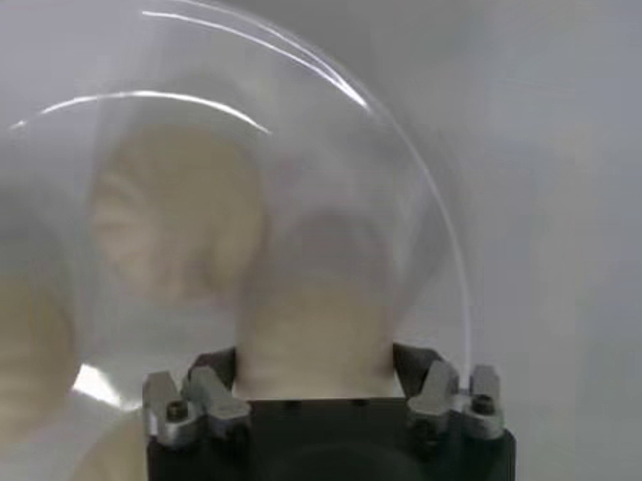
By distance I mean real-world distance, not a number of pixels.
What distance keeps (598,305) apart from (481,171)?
0.107 meters

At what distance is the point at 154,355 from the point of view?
22.5 centimetres

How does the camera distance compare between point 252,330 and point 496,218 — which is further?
point 496,218

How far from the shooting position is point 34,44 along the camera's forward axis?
0.204 m

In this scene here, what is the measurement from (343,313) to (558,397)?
141mm

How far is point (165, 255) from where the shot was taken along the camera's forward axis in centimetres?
22.1

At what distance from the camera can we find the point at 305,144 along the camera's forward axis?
235 millimetres

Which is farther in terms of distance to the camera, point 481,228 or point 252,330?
point 481,228

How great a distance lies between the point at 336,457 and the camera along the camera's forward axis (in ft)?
0.431

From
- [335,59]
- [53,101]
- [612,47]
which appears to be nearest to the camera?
[53,101]

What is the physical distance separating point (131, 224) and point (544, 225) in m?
0.225

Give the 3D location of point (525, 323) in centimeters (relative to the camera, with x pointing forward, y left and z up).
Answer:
(26.9, -11.7, -4.8)

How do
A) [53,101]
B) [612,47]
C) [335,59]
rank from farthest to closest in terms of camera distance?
[612,47]
[335,59]
[53,101]

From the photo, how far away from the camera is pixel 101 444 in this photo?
215 millimetres

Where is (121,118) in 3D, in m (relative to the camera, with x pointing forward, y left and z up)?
(0.222, 0.095, 0.058)

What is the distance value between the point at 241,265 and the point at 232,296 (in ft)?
0.055

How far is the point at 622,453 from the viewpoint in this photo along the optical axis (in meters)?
0.277

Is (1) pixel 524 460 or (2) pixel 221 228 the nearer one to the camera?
(2) pixel 221 228

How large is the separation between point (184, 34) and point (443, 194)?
0.155m

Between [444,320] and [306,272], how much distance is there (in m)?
0.074

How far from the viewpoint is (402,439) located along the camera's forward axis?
144mm

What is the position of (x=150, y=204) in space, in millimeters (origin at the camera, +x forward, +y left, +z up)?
(220, 81, 17)

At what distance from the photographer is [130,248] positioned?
0.721 ft
